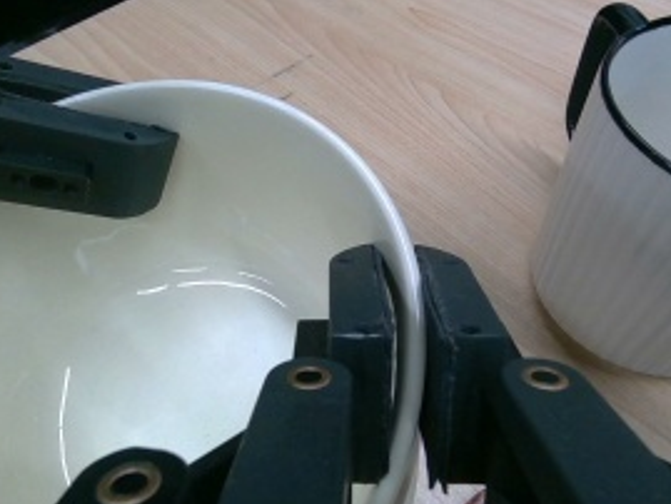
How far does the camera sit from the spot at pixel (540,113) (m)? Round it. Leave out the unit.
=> 0.29
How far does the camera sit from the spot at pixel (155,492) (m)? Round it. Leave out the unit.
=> 0.05
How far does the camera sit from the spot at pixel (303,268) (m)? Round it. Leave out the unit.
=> 0.14
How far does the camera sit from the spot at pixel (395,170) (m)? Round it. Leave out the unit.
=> 0.27
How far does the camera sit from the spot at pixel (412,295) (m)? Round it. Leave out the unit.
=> 0.08
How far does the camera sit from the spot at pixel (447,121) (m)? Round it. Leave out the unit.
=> 0.29
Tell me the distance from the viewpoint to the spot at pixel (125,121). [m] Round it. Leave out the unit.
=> 0.11
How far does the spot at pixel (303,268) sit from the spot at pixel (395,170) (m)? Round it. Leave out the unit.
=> 0.15
